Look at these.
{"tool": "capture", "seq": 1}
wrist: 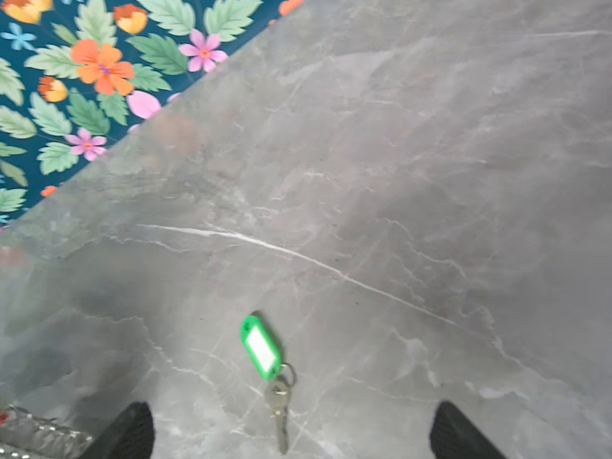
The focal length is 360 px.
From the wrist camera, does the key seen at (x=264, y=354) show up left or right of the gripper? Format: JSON {"result": "left"}
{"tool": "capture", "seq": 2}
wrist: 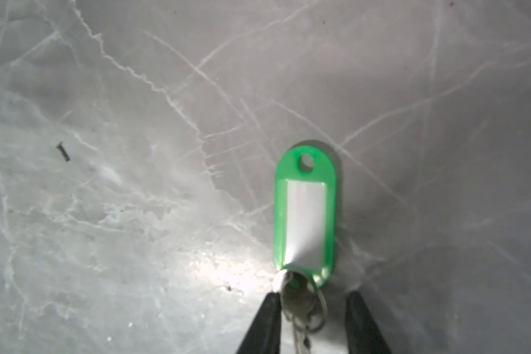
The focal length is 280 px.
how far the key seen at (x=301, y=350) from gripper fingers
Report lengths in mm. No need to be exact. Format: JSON {"result_mm": 20}
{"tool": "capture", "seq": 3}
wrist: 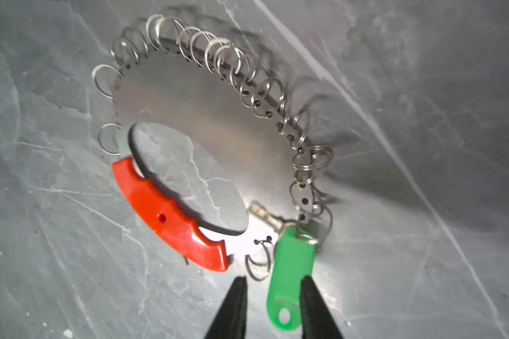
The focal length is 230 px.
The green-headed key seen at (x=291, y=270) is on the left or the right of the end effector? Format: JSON {"result": "right"}
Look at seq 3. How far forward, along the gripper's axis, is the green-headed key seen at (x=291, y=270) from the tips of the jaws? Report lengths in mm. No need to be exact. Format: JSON {"result_mm": 29}
